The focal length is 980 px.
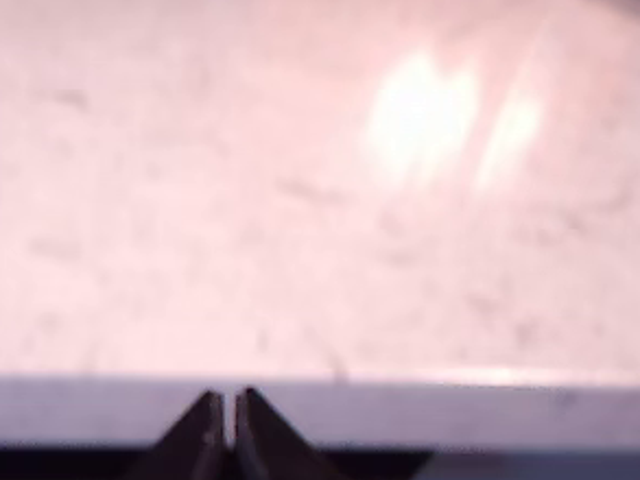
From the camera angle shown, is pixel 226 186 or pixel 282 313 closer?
pixel 282 313

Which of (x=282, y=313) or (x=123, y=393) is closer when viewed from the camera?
(x=123, y=393)

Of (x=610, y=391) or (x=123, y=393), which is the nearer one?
(x=123, y=393)

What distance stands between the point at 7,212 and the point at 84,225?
0.019m

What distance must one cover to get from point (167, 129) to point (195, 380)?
113mm

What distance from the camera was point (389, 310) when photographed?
8.64 inches

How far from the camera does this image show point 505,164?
29.7 cm

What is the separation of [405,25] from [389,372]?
233mm

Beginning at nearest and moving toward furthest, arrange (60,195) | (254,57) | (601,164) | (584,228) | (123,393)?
(123,393)
(60,195)
(584,228)
(601,164)
(254,57)

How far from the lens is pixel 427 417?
20.5cm

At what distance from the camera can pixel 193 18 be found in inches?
14.71

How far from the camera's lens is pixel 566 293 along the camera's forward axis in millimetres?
238

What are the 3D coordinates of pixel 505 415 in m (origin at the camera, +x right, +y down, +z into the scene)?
(0.037, 0.036, 0.208)

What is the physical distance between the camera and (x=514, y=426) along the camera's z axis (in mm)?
209

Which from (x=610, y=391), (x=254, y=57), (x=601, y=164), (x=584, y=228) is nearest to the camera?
(x=610, y=391)

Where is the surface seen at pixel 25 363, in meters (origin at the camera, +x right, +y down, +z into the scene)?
(-0.056, 0.023, 0.182)

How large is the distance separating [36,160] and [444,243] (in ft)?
0.353

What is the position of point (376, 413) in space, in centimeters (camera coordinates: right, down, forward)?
(1.1, 3.5, 20.1)

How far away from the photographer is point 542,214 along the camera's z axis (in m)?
0.271

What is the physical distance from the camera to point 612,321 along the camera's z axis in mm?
231

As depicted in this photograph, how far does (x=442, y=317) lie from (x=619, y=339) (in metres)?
0.038

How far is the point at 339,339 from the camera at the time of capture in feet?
0.679
